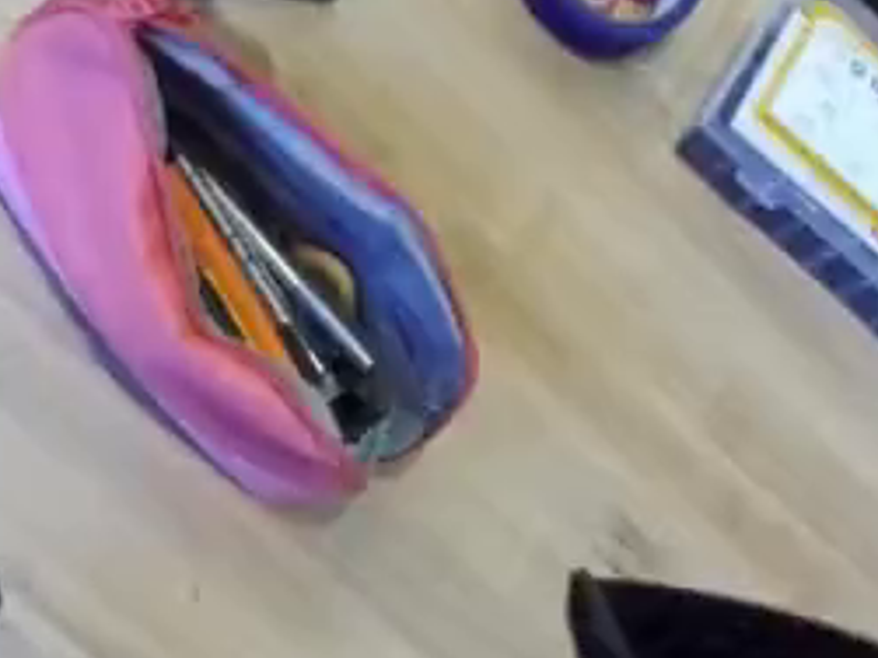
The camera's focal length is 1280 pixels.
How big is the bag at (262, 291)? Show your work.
True size ≈ 22.4 cm
Edges: (0, 58), (426, 437)
Apparent size = √((426 - 0)² + (437 - 58)²) = 570 px
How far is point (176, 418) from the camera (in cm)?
51.8
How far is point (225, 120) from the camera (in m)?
0.48
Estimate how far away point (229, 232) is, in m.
0.52
